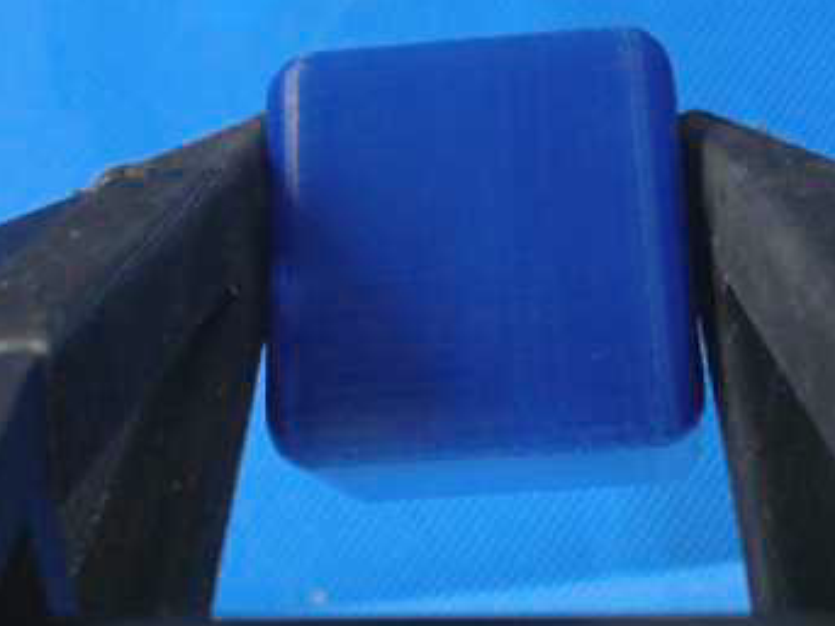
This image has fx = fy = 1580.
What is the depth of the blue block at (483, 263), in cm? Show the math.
Actual span ≈ 3.3 cm
Endpoints: (272, 281), (682, 248)
Span in pixels = √((682 - 272)² + (281 - 248)²) = 411 px
Distance = focal length · actual span / span in pixels = 1580 · 3.3 / 411 = 12.7 cm
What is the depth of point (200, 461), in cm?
13.1
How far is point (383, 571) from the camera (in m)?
0.231
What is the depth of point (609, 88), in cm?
13.0
